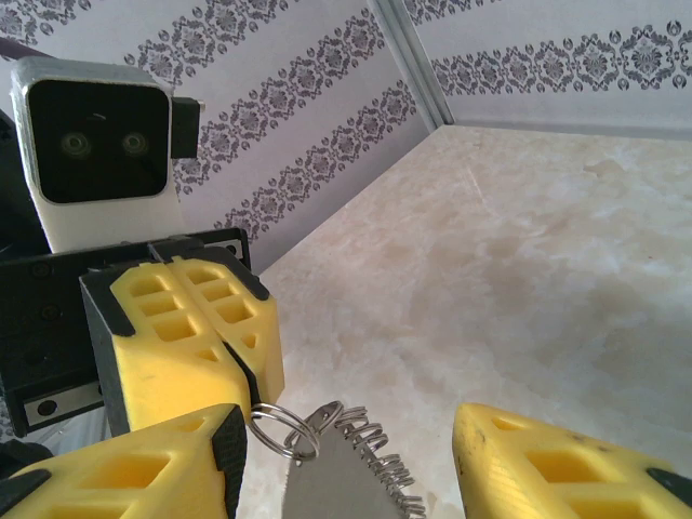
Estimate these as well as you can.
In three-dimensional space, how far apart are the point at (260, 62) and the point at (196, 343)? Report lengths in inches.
26.0in
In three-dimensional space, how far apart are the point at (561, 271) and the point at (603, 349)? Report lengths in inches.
3.7in
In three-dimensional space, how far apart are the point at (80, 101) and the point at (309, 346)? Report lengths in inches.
16.1in
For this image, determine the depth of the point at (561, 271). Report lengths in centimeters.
39.4cm
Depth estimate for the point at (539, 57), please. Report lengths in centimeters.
56.1cm
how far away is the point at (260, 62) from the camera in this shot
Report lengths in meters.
0.674m
